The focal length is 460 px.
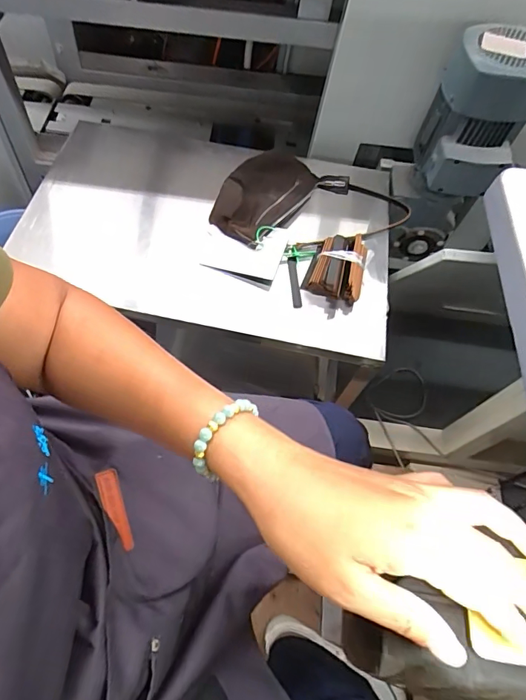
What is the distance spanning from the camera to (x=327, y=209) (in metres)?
0.95

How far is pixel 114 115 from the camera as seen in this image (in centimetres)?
131.8

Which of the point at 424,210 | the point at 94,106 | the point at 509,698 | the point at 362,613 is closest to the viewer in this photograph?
the point at 362,613

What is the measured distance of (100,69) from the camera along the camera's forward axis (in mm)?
1340

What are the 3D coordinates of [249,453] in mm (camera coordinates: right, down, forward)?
(-9, 57, 259)

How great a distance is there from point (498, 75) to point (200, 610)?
0.84 metres

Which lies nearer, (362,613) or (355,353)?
(362,613)

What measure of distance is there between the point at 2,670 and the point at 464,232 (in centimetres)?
126.4

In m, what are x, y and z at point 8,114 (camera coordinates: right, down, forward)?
(-0.627, -0.583, 1.026)

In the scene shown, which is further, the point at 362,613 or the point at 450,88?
the point at 450,88

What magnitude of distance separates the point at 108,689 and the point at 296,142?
4.323ft

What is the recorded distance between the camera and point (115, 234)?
0.89 meters

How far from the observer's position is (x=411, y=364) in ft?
4.37

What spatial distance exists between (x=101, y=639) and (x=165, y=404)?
0.582 feet

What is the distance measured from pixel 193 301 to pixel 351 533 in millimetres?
669

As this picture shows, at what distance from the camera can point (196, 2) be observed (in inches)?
32.24

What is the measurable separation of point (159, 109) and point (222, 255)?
0.83 meters

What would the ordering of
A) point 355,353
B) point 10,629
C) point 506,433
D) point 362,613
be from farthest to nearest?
1. point 506,433
2. point 355,353
3. point 362,613
4. point 10,629

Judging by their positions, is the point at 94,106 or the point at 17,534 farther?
the point at 94,106

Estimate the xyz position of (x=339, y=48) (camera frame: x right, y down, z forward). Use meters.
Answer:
(0.150, -0.600, 0.881)

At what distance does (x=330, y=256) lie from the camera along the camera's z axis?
0.81 metres

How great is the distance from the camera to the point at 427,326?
4.504 ft

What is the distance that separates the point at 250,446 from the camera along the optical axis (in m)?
0.26
